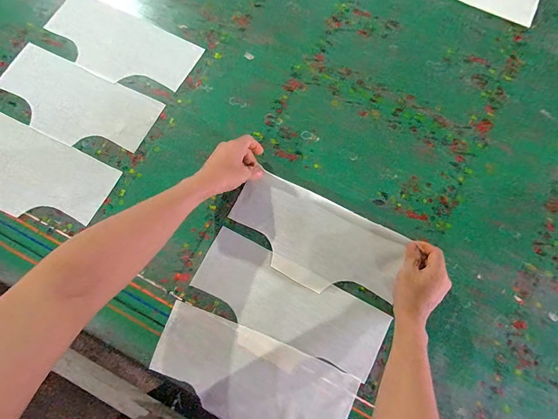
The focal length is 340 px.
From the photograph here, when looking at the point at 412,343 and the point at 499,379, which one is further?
the point at 499,379

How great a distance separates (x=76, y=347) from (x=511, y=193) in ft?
2.520

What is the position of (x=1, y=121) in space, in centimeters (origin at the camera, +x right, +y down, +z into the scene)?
(-51.4, -16.2, 60.1)

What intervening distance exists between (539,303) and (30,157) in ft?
2.953

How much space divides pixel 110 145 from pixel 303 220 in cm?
38.0

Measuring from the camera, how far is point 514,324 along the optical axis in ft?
1.811

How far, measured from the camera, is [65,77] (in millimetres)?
660

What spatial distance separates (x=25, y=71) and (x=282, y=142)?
0.528m

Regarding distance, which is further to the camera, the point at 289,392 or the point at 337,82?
the point at 337,82

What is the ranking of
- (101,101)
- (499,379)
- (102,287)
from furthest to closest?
1. (101,101)
2. (499,379)
3. (102,287)

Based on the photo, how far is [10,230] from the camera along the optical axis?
0.522 metres

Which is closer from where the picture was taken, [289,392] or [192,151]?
[289,392]

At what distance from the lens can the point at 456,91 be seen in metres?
0.685

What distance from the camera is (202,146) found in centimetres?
61.8

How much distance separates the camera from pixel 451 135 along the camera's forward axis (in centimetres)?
65.3

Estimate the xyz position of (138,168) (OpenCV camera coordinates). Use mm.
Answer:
(-255, -73, 599)

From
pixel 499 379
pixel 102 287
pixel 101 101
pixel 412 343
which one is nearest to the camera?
pixel 102 287

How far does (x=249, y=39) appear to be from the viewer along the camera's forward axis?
700mm

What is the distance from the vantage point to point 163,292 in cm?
53.4

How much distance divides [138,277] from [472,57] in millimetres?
758

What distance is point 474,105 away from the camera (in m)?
0.679

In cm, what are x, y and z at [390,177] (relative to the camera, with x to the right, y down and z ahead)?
(19.8, -5.7, 62.3)

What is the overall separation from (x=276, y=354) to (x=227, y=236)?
204mm
